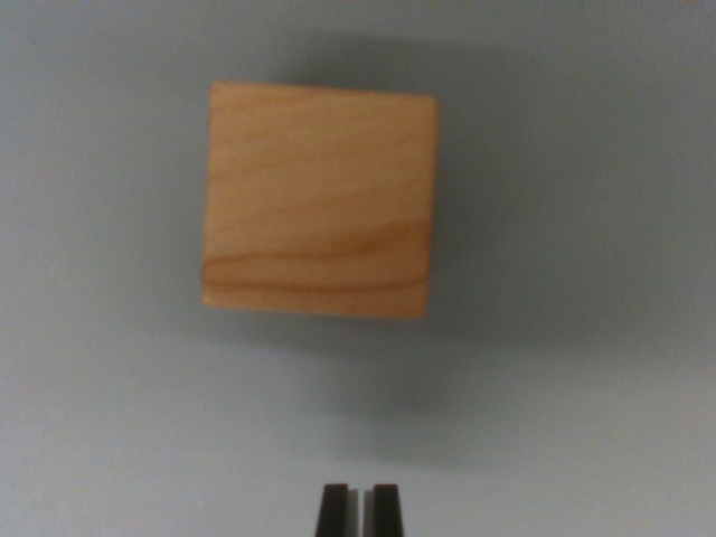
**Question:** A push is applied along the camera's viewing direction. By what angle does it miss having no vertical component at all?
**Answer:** About 87 deg

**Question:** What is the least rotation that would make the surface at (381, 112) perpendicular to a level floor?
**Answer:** About 89 deg

